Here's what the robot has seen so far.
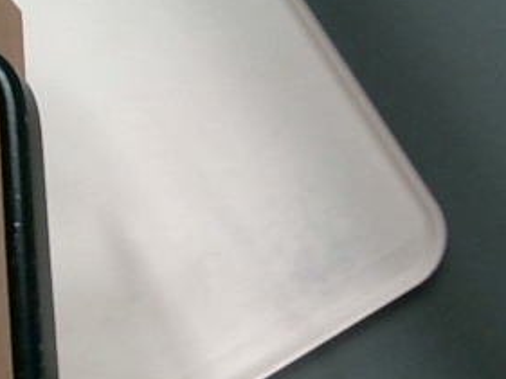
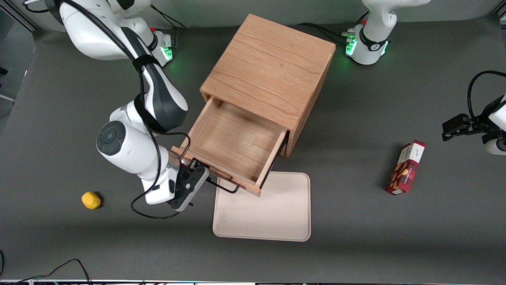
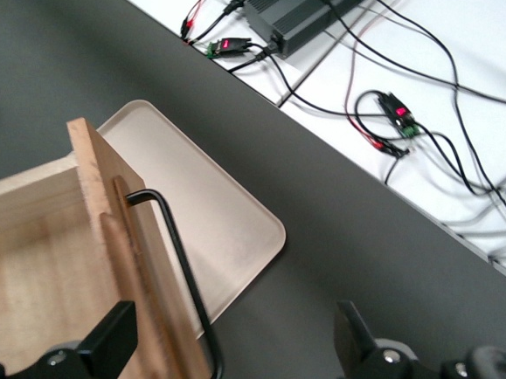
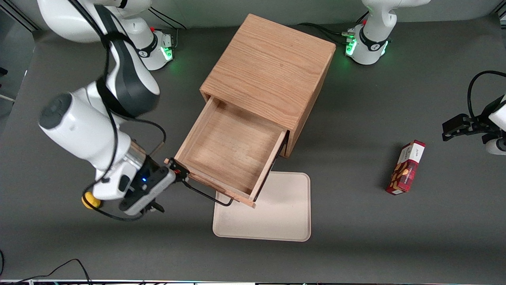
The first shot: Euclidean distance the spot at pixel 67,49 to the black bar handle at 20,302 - 335 millimetres
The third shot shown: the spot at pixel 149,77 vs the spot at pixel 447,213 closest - the spot at pixel 447,213
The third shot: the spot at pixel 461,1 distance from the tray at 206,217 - 641 millimetres
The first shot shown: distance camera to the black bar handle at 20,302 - 145 millimetres
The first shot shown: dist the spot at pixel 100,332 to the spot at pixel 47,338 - 283 millimetres
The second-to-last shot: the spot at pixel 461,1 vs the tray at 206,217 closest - the tray at 206,217
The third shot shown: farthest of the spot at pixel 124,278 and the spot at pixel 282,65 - the spot at pixel 282,65
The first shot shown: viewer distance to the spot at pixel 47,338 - 146 millimetres
